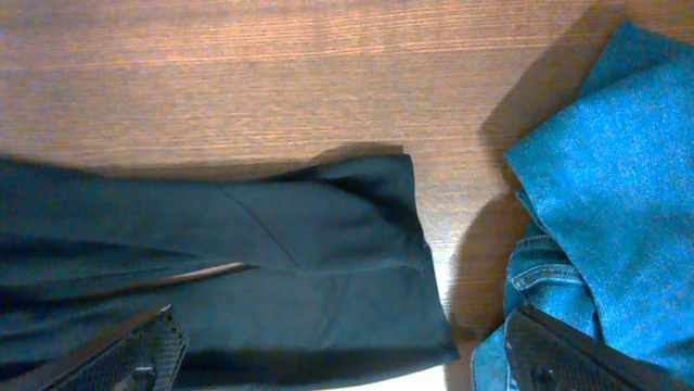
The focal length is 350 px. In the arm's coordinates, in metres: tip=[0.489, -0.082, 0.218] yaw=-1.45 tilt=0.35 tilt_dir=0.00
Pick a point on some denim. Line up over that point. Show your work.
Denim: at (601, 264)
Spot straight below the gripper: (334, 219)
Gap right in the picture ≈ 0.196 m
Gap up in the picture ≈ -0.027 m
Picture right, in the arm's axes = (cos(yaw), sin(yaw)) = (cos(-1.45), sin(-1.45)) = (0.121, -0.993)
Picture up, in the arm's axes = (-sin(yaw), cos(yaw)) = (0.993, 0.121)
Move = gap right × picture right + gap up × picture up = 0.196 × (0.121, -0.993) + (-0.027) × (0.993, 0.121) = (-0.003, -0.198) m
New position = tip + move = (0.489, -0.082) + (-0.003, -0.198) = (0.486, -0.280) m
Length of the move = √((-0.003)² + (-0.198)²) = 0.198 m
Already lined up (within 0.02 m)? 0.198 ≥ 0.02, so no
